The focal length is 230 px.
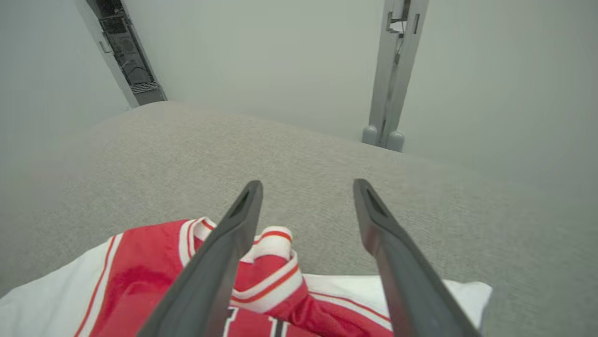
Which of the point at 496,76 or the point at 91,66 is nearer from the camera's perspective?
the point at 496,76

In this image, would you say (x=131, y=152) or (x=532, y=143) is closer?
(x=131, y=152)

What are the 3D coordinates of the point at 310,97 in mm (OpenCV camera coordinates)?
(37, -202, 677)

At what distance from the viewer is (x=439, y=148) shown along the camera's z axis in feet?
1.879

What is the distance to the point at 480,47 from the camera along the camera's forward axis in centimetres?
41.8

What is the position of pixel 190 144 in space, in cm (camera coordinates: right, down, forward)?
(-17.0, -3.5, 36.7)

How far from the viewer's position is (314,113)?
0.703 meters

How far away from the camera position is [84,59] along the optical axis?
2.222 feet

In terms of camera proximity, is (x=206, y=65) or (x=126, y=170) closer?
(x=126, y=170)

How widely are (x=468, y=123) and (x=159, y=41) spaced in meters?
1.049

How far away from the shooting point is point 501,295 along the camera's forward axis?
17.5 centimetres

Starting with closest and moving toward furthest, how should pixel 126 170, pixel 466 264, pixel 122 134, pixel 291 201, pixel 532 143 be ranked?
pixel 466 264 → pixel 291 201 → pixel 126 170 → pixel 122 134 → pixel 532 143

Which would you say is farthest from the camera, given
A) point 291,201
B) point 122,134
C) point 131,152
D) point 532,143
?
point 532,143

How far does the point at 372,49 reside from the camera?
518 millimetres

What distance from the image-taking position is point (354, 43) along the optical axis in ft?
1.737

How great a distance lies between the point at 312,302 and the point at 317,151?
0.220 meters

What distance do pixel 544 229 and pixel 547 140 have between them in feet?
1.177

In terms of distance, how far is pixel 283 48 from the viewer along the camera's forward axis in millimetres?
627

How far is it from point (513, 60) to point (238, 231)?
568 millimetres

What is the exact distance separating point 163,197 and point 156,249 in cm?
8.1

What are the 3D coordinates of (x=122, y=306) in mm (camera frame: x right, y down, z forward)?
(-139, 110, 176)

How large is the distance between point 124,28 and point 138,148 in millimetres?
1666

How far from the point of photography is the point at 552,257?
197mm
